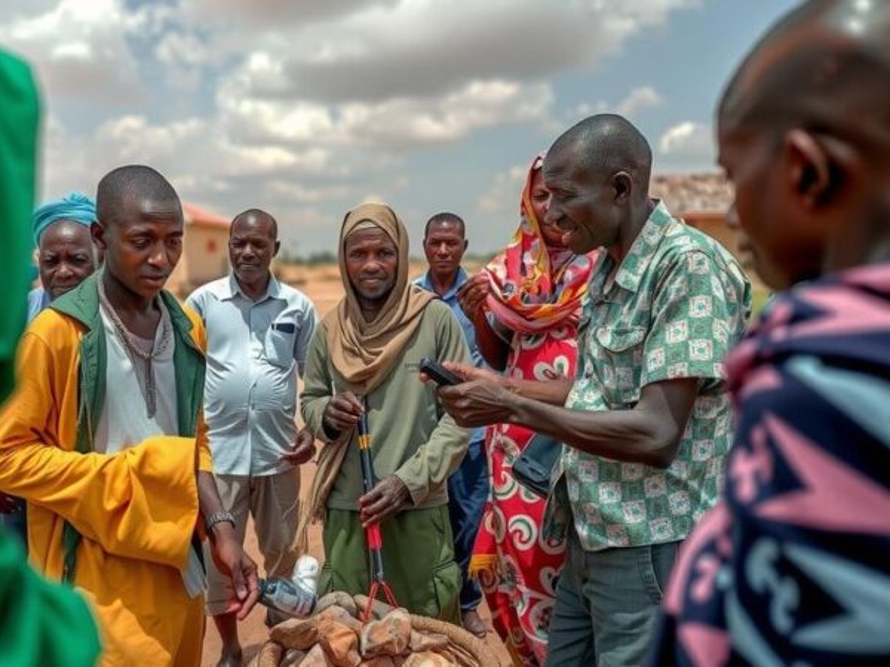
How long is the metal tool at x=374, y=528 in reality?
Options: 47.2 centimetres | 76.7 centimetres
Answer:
47.2 centimetres
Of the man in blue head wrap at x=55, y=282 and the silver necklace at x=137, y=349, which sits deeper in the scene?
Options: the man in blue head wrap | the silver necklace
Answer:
the man in blue head wrap
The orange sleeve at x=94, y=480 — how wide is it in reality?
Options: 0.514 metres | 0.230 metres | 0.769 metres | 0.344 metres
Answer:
0.230 metres
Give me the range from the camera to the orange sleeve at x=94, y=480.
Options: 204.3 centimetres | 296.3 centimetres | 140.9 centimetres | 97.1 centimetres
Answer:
204.3 centimetres
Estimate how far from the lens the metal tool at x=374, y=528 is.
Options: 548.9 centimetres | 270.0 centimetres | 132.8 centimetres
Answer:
270.0 centimetres
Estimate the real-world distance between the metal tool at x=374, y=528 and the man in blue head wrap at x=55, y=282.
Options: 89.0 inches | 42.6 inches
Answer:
42.6 inches
